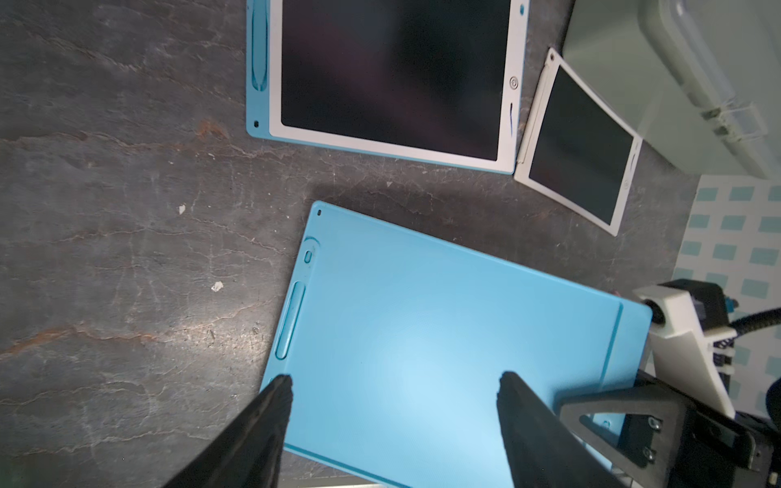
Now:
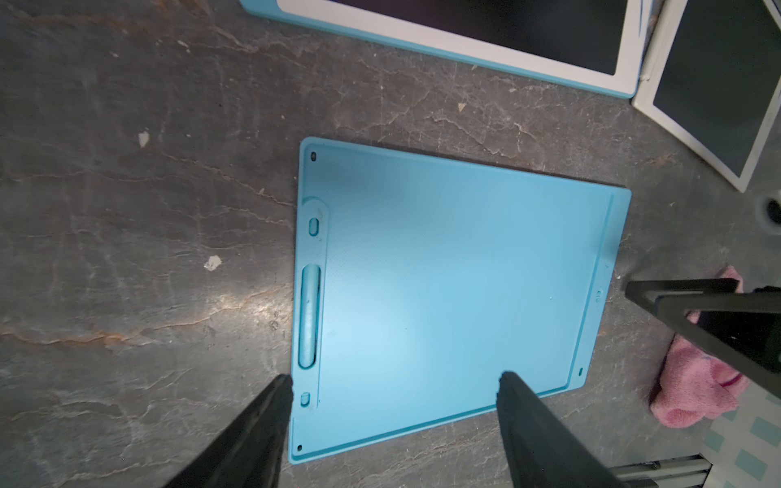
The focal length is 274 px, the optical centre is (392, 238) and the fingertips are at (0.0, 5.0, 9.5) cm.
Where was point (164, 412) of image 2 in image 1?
[173, 392]
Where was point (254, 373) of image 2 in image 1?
[239, 365]
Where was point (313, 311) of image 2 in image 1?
[294, 316]
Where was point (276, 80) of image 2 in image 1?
[266, 173]
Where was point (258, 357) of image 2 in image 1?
[242, 353]
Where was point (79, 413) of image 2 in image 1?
[116, 390]
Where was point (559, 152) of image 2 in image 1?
[462, 210]
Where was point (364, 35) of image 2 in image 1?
[323, 145]
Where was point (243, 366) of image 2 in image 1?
[232, 360]
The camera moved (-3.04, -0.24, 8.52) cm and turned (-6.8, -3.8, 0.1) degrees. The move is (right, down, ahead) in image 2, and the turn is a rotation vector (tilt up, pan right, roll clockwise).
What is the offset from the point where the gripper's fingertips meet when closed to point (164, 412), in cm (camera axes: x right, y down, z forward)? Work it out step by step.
Same point in image 1: (173, 392)
Lens distortion: small
With the camera's turn undone = (173, 392) rotated by (6.8, 3.8, -0.1) degrees = (212, 346)
Disparity in y = 346 − 412 = -66 px
Pixels from centre = 346 − 238 = 108 px
Depth = (focal length × move down − pixels from centre × move ahead) ÷ disparity = (274 × (-0.24) − 108 × 8.52) ÷ (-66) = (-65.76 − 920.16) ÷ (-66) = -985.92 ÷ (-66) = 14.9 cm
Right of the camera ≈ -12.5 cm
Down from the camera ≈ 8.9 cm
Offset = (right, down, depth) − fingertips = (-12.5, 8.9, 14.9) − (0.0, 5.0, 9.5) = (-12.5, 3.9, 5.4) cm
Between the fingers? no
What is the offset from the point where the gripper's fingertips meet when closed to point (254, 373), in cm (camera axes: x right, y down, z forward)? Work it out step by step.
Same point in image 1: (239, 365)
Lens distortion: small
With the camera's turn undone = (239, 365) rotated by (6.8, 3.8, -0.1) degrees = (268, 324)
Disparity in y = 324 − 373 = -49 px
Pixels from centre = 324 − 238 = 86 px
Depth = (focal length × move down − pixels from centre × move ahead) ÷ disparity = (274 × (-0.24) − 86 × 8.52) ÷ (-49) = (-65.76 − 732.72) ÷ (-49) = -798.48 ÷ (-49) = 16.3 cm
Right of the camera ≈ -8.3 cm
Down from the camera ≈ 7.5 cm
Offset = (right, down, depth) − fingertips = (-8.3, 7.5, 16.3) − (0.0, 5.0, 9.5) = (-8.3, 2.5, 6.8) cm
Between the fingers? no
